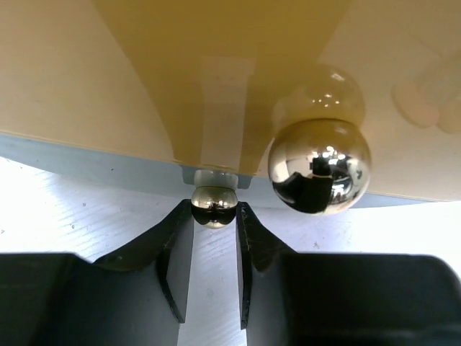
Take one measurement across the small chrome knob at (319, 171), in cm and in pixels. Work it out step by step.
Physical size ≈ 3.1 cm
Endpoints: (319, 119), (319, 213)
Size in pixels = 213 − 119 = 94 px
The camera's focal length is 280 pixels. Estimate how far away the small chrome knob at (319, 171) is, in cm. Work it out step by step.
Depth = focal length × physical size ÷ size in pixels = 280 × 3.1 ÷ 94 = 9.2 cm
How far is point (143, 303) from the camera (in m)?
0.06
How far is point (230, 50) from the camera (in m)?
0.07
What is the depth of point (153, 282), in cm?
6.7
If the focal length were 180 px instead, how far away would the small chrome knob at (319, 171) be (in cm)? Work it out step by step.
Depth = focal length × physical size ÷ size in pixels = 180 × 3.1 ÷ 94 = 5.9 cm
